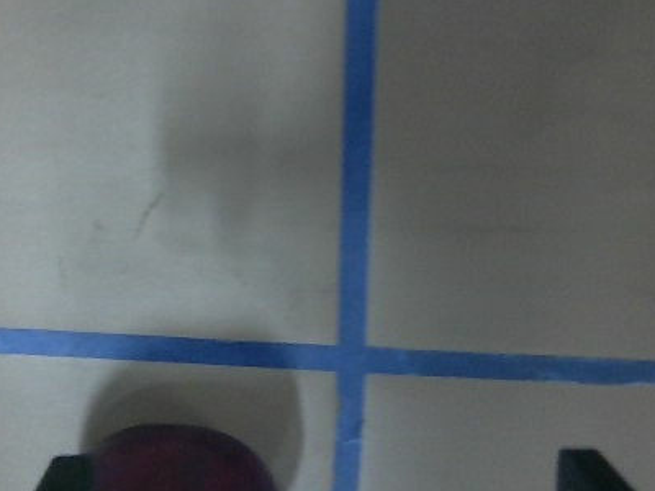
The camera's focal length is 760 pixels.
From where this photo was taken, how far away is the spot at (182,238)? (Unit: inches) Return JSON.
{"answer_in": 10.0}
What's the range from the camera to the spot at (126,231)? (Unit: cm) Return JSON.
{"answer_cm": 25.3}
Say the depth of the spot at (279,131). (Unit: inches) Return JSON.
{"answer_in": 9.7}
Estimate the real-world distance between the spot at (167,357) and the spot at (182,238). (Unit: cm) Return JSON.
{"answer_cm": 4.5}
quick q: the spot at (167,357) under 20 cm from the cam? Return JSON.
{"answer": false}
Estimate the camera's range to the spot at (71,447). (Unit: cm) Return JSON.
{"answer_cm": 27.6}
